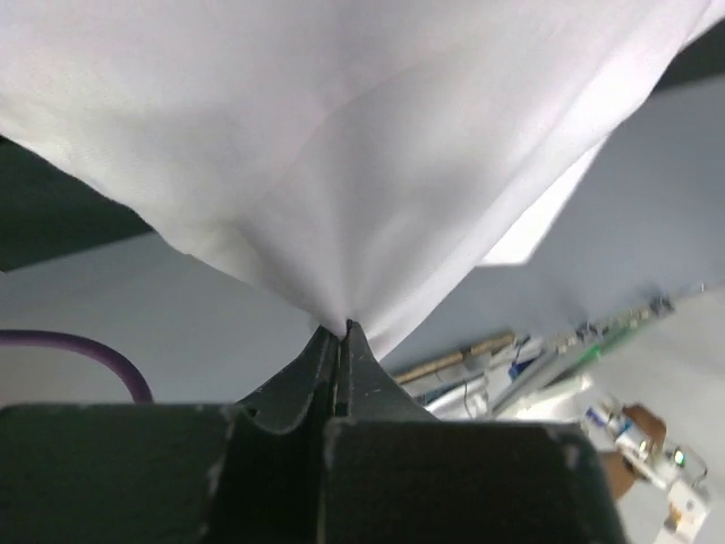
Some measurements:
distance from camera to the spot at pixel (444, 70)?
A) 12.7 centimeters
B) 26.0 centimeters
A)
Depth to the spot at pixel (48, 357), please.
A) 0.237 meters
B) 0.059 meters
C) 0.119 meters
A)
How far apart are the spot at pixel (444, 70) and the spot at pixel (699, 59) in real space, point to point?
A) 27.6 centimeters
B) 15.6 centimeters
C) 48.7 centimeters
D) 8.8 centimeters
B)
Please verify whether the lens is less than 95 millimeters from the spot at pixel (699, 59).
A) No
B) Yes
A)
